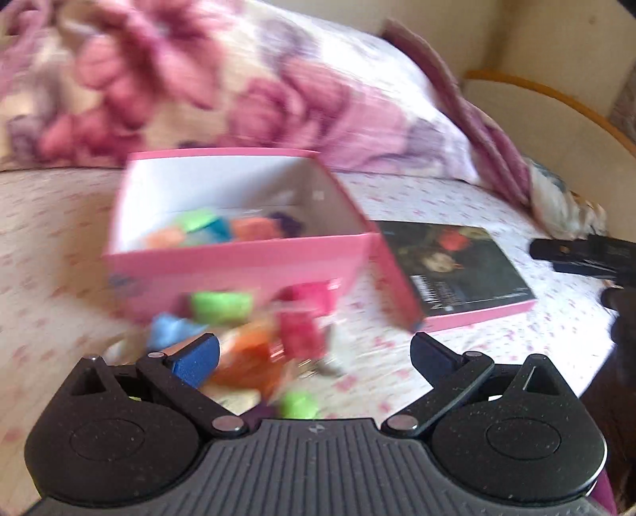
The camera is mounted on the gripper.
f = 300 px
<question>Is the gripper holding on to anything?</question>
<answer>No, there is nothing held between its jaws.</answer>
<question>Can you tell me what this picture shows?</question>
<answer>A black gripper faces an open pink box with its lid beside it and a pile of small colorful wrapped items, all on a bed with floral bedding.</answer>
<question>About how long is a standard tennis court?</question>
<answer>A standard tennis court is about 23.8 metres (78 feet) long.</answer>
<question>Tell me the distance between point <131, 342> and point <110, 430>. (Unit: centimetres) Reply in plain English.</question>
<answer>Measured point to point, point <131, 342> and point <110, 430> are 24 cm apart.</answer>
<question>How far apart, point to point, are the bed at pixel <59, 238> and the pink box at pixel <238, 274>, in centimetres? Reply in plain English.</question>
<answer>The distance from the bed at pixel <59, 238> to the pink box at pixel <238, 274> is 33 cm.</answer>
<question>Which one is deeper in the image, the bed at pixel <59, 238> or point <203, 280>? Reply in plain English.</question>
<answer>Checking point <203, 280> against the bed at pixel <59, 238>, the farther from the camera turns out to be the bed at pixel <59, 238>.</answer>
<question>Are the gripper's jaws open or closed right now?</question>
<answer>They are open.</answer>
